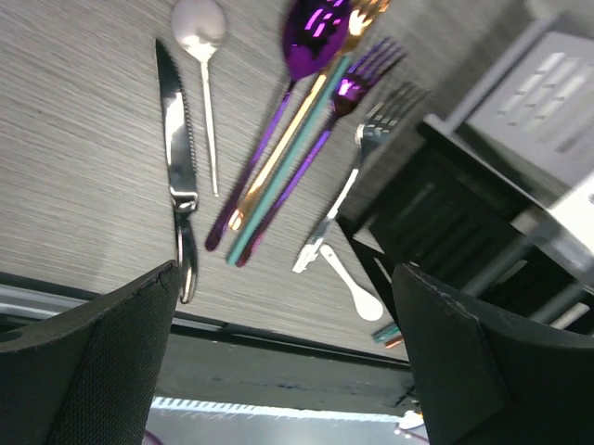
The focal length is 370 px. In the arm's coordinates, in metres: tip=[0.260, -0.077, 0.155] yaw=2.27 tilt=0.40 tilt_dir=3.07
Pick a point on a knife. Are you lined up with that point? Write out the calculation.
Knife: at (176, 116)
Where the gripper would land: (236, 145)
Offset right in the picture ≈ -0.037 m
Offset up in the picture ≈ 0.024 m
Picture right, in the arm's axes = (cos(yaw), sin(yaw)) = (cos(2.27), sin(2.27)) = (-0.644, 0.765)
Picture up, in the arm's axes = (-sin(yaw), cos(yaw)) = (-0.765, -0.644)
Move = offset right * picture right + offset up * picture up = -0.037 * (-0.644, 0.765) + 0.024 * (-0.765, -0.644) = (0.005, -0.044) m
Goal = tip + move = (0.260, -0.077) + (0.005, -0.044) = (0.265, -0.121) m
Length of the move = sqrt(0.005^2 + (-0.044)^2) = 0.044 m
Lined up (within 0.02 m)? 0.044 >= 0.02, so no
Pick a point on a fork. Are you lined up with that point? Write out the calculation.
Fork: at (384, 118)
Where the gripper would land: (236, 145)
Offset right in the picture ≈ 0.113 m
Offset up in the picture ≈ 0.011 m
Picture right, in the arm's axes = (cos(yaw), sin(yaw)) = (cos(2.27), sin(2.27)) = (-0.644, 0.765)
Picture up, in the arm's axes = (-sin(yaw), cos(yaw)) = (-0.765, -0.644)
Move = offset right * picture right + offset up * picture up = 0.113 * (-0.644, 0.765) + 0.011 * (-0.765, -0.644) = (-0.081, 0.079) m
Goal = tip + move = (0.260, -0.077) + (-0.081, 0.079) = (0.179, 0.002) m
Length of the move = sqrt((-0.081)^2 + 0.079^2) = 0.113 m
Lined up (within 0.02 m)? 0.113 >= 0.02, so no
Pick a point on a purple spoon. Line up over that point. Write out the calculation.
Purple spoon: at (316, 27)
Where the gripper would land: (236, 145)
Offset right in the picture ≈ 0.050 m
Offset up in the picture ≈ 0.075 m
Picture right, in the arm's axes = (cos(yaw), sin(yaw)) = (cos(2.27), sin(2.27)) = (-0.644, 0.765)
Picture up, in the arm's axes = (-sin(yaw), cos(yaw)) = (-0.765, -0.644)
Move = offset right * picture right + offset up * picture up = 0.050 * (-0.644, 0.765) + 0.075 * (-0.765, -0.644) = (-0.090, -0.010) m
Goal = tip + move = (0.260, -0.077) + (-0.090, -0.010) = (0.170, -0.087) m
Length of the move = sqrt((-0.090)^2 + (-0.010)^2) = 0.091 m
Lined up before the move (within 0.02 m)? 0.091 >= 0.02, so no
